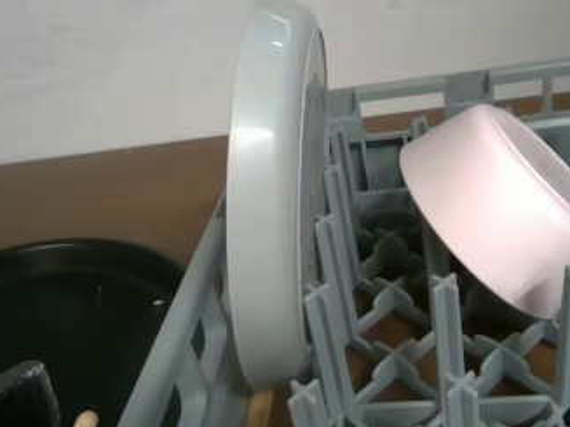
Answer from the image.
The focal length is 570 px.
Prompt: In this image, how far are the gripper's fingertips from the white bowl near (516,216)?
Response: 18.4 centimetres

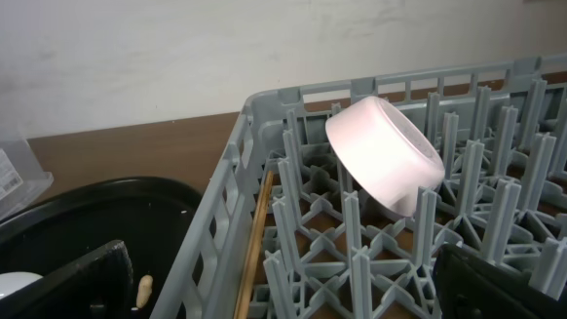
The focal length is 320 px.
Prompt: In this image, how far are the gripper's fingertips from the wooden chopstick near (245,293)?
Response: 17.6 centimetres

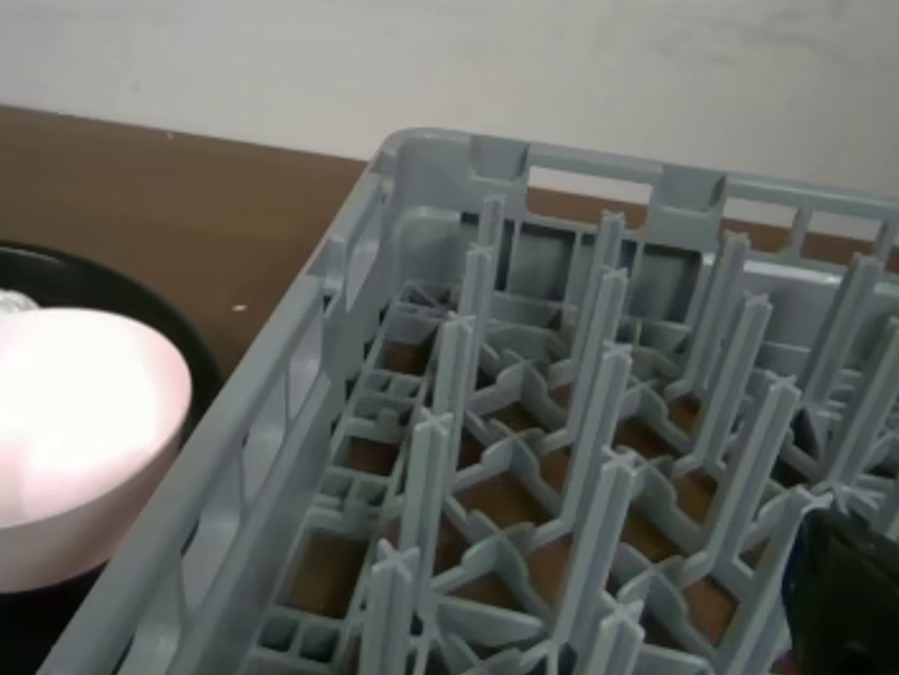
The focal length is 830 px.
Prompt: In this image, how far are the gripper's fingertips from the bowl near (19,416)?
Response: 29.1 centimetres

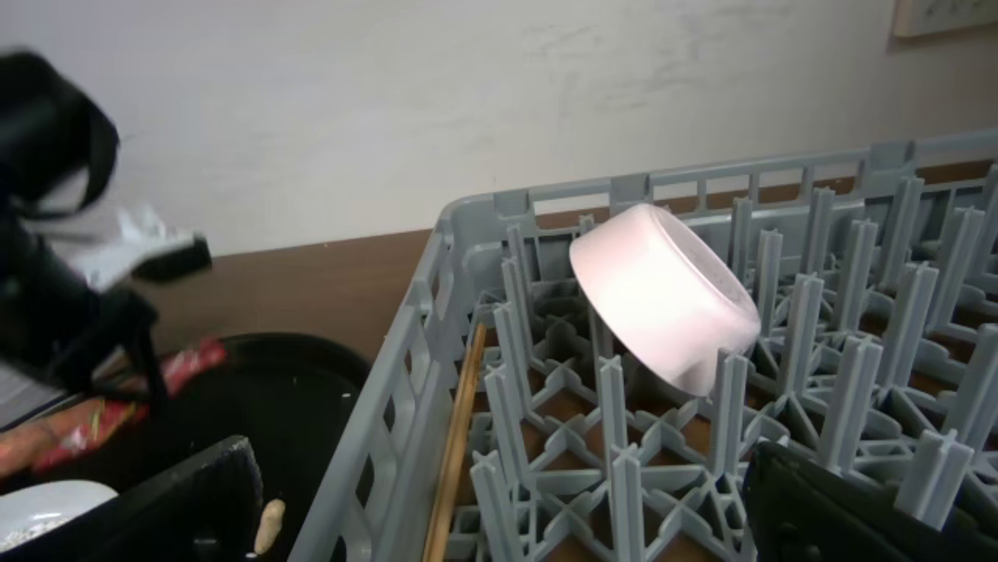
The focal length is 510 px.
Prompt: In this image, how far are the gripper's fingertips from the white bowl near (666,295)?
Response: 18.4 centimetres

